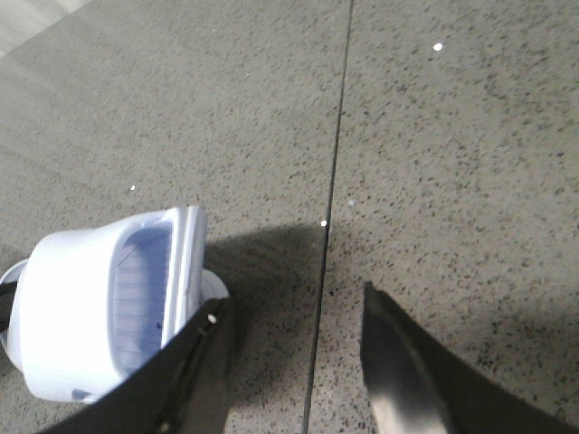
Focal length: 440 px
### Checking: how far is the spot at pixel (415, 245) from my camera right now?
Estimated at 23.1 cm.

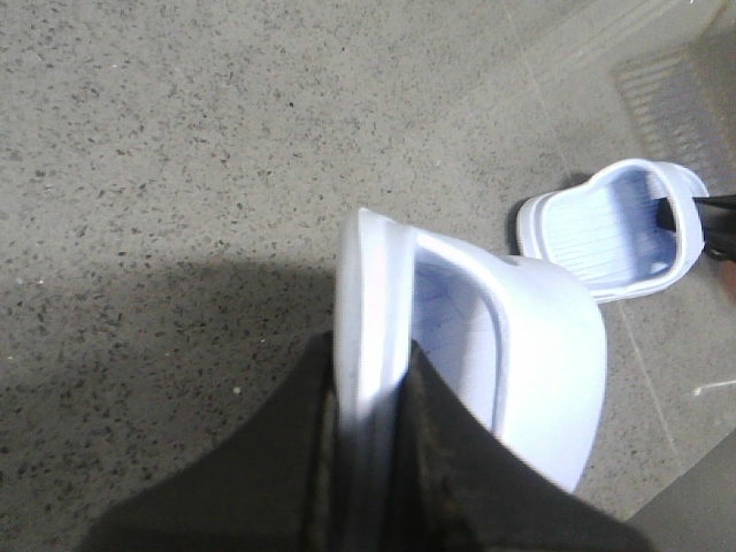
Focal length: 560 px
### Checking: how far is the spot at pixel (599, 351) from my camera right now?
Estimated at 17.1 cm.

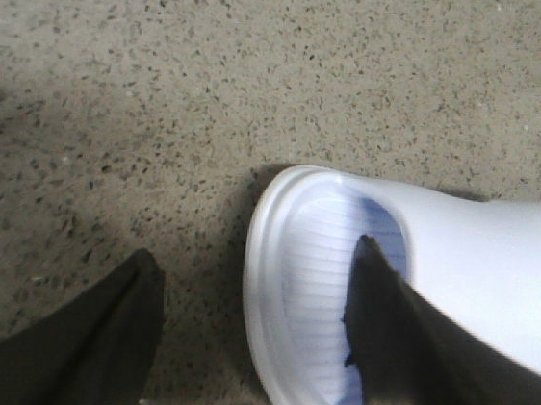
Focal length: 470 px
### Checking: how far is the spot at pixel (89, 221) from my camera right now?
Estimated at 14.9 cm.

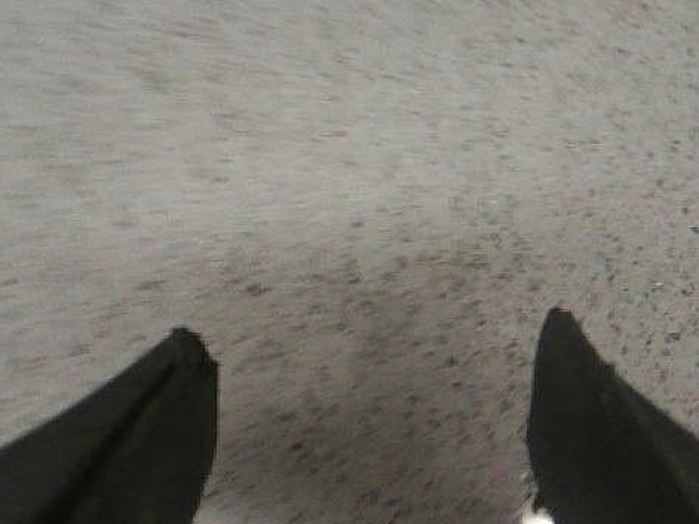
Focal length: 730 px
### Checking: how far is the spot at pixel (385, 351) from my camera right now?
Estimated at 23.7 cm.

